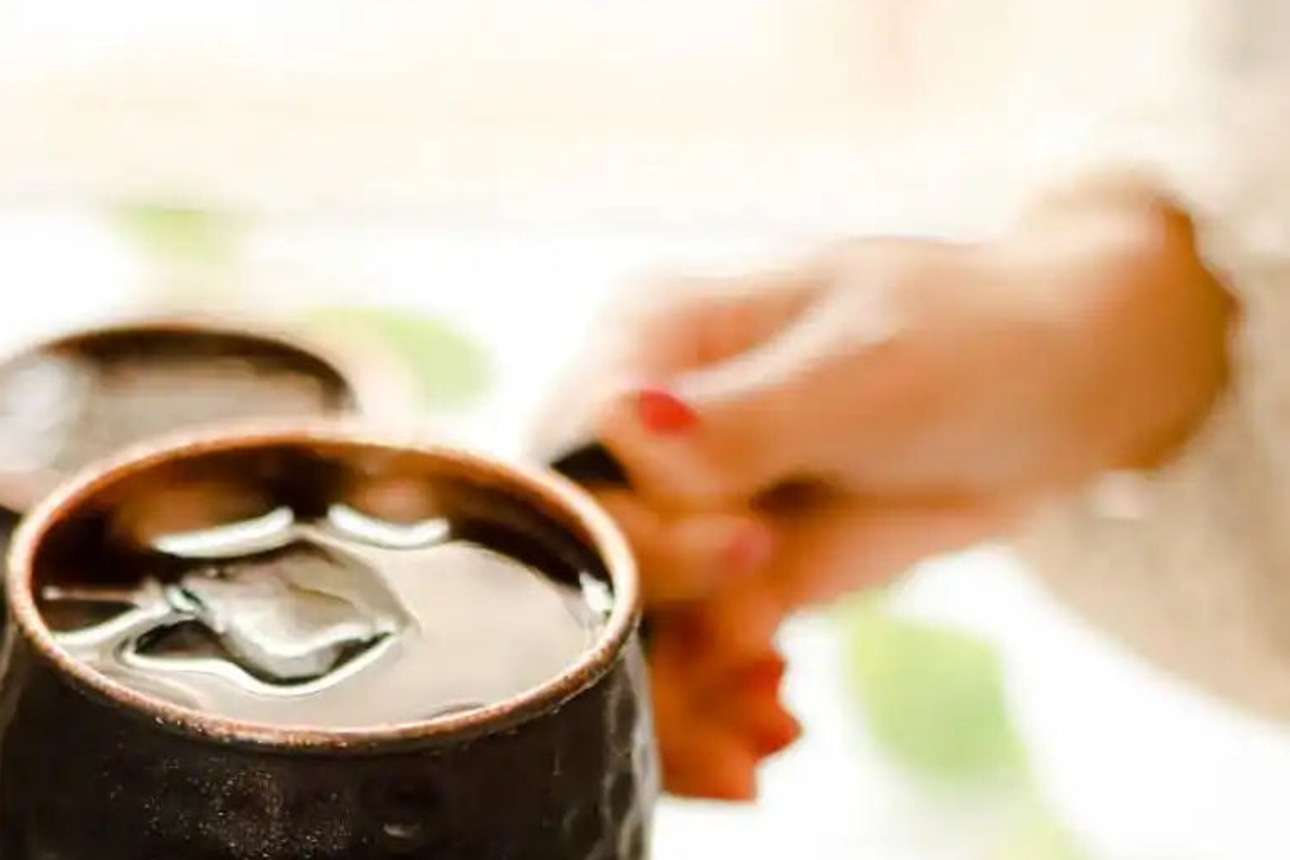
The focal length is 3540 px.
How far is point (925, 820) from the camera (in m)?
0.651
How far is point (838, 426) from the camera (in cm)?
61.3
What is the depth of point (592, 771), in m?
0.448
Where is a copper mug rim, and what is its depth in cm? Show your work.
Pixel: (337, 441)
Opposite edges: (5, 567), (639, 592)
Span in the image = sqrt((639 - 5)**2 + (592 - 567)**2) = 634 px
True span ~ 8.4 cm
Depth = focal length * true span / span in the image = 3540 * 8.4 / 634 = 46.9 cm
